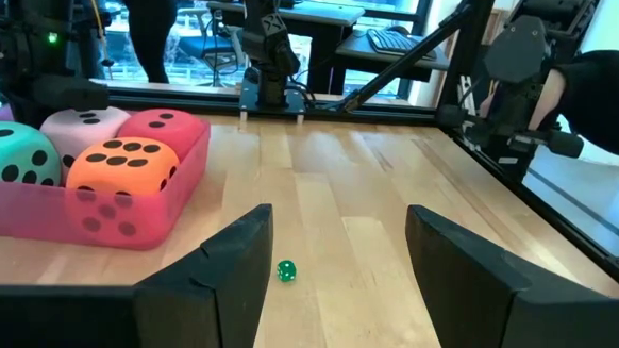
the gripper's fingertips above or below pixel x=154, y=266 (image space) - above
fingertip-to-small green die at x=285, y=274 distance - 23.1 centimeters
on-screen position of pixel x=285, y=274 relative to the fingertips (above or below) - below
